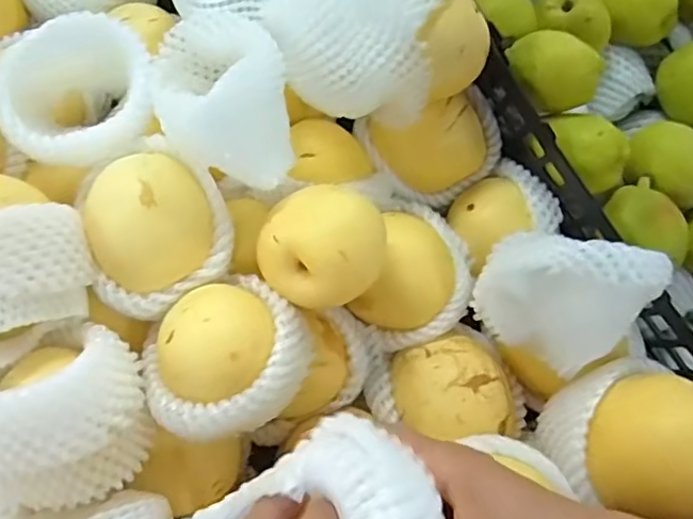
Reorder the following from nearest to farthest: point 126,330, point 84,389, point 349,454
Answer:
point 349,454 → point 84,389 → point 126,330

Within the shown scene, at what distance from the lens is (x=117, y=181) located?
357mm

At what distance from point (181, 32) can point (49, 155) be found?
0.121 metres

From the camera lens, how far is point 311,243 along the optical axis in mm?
356

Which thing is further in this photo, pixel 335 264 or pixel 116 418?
pixel 335 264

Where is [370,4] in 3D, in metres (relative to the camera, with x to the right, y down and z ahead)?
(0.015, -0.159, 0.379)

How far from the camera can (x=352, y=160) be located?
45.9 centimetres

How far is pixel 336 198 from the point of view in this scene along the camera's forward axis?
14.58 inches

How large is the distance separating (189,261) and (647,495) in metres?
0.295

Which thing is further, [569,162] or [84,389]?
[569,162]

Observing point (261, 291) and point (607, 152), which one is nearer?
point (261, 291)

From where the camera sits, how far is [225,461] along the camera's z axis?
16.04 inches

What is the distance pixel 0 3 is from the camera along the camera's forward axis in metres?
0.451

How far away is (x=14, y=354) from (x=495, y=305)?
0.958 ft

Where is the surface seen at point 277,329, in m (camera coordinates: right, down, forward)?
(-0.041, 0.041, 0.364)

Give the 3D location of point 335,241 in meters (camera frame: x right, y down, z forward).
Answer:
(-0.007, -0.011, 0.356)

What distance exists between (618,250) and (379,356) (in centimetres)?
17.7

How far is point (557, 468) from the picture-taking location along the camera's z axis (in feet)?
1.234

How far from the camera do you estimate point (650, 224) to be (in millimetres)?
434

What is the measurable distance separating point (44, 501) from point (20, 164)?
0.717 feet

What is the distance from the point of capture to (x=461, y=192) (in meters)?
0.485

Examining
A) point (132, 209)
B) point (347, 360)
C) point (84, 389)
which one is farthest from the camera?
point (347, 360)

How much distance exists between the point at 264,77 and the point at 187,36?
0.083 m
